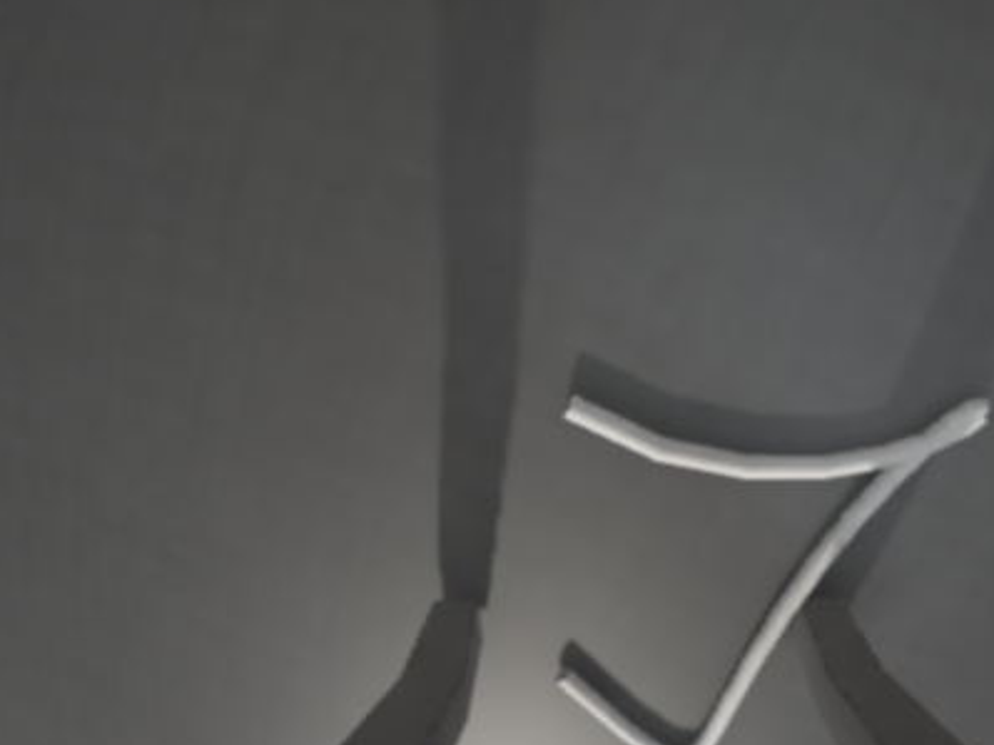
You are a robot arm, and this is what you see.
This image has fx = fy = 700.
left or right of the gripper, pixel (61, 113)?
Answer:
Left.
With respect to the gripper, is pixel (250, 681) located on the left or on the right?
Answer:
Left.
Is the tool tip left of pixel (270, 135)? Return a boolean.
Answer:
False
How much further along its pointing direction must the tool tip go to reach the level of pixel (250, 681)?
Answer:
5 mm.
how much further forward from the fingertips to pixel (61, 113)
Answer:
9 mm.
